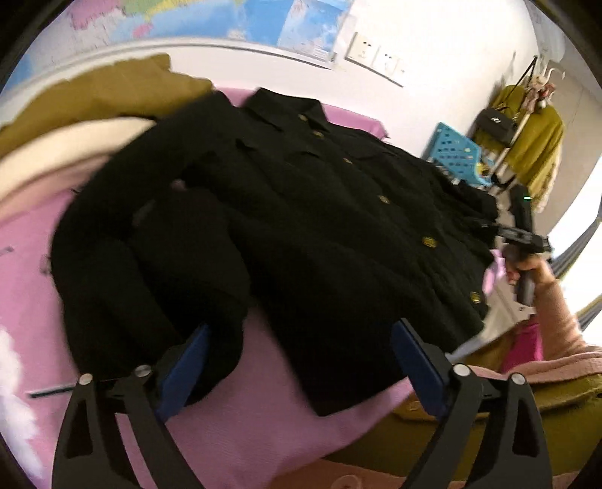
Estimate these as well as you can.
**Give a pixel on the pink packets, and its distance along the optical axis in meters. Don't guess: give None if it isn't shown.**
None

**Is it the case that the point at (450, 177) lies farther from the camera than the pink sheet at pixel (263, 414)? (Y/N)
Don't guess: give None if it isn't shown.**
Y

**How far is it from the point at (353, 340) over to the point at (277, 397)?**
0.058 m

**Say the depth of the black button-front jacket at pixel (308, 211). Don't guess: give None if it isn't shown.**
0.203 m

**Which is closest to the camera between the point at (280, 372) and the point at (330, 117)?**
the point at (280, 372)

